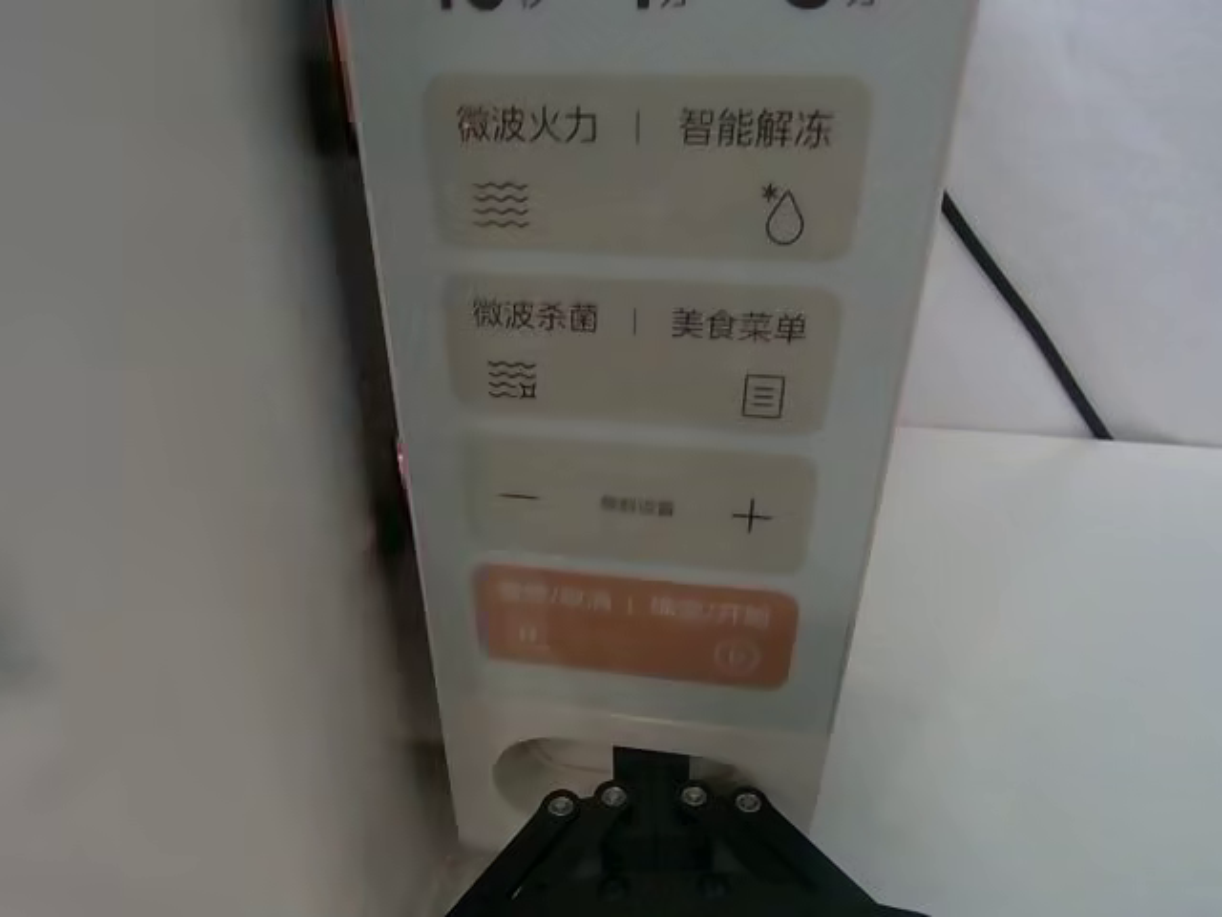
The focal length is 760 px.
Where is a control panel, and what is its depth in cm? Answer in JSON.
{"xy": [631, 381], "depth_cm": 11.3}
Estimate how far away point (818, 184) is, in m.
0.10
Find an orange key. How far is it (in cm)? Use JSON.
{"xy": [634, 627], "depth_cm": 13.6}
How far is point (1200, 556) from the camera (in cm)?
30.1
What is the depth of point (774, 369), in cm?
10.9
